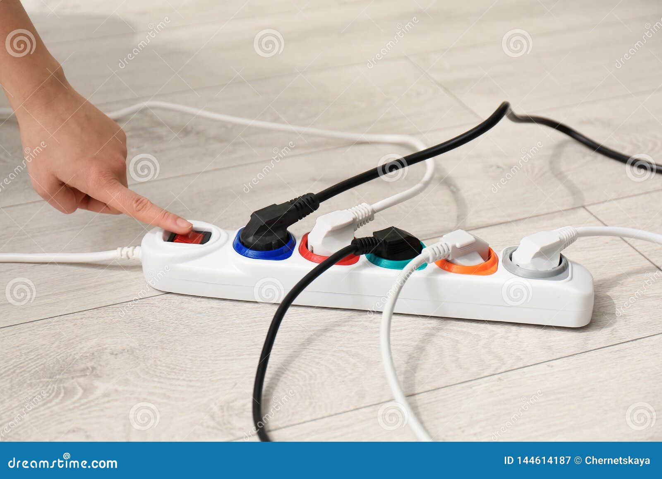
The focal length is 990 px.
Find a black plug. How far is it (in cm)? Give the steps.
Position in the image: (276, 222)
Edge pixels: (243, 244), (316, 196)
Apparent span = sqrt((316 - 243)^2 + (244 - 196)^2) = 87 px
Actual span ≈ 6.5 cm
Distance = focal length * actual span / apparent span = 990 * 6.5 / 87 = 74.0 cm
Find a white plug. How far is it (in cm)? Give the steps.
Position in the image: (543, 248)
Edge pixels: (514, 263), (576, 232)
Apparent span = sqrt((576 - 514)^2 + (263 - 232)^2) = 69 px
Actual span ≈ 4.9 cm
Distance = focal length * actual span / apparent span = 990 * 4.9 / 69 = 70.3 cm
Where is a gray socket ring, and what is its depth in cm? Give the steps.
Position in the image: (533, 273)
Edge pixels: (501, 261), (568, 274)
Apparent span = sqrt((568 - 501)^2 + (274 - 261)^2) = 68 px
Actual span ≈ 4.8 cm
Distance = focal length * actual span / apparent span = 990 * 4.8 / 68 = 69.9 cm
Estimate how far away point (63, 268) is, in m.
0.775
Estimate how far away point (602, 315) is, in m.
0.714
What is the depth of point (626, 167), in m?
0.895
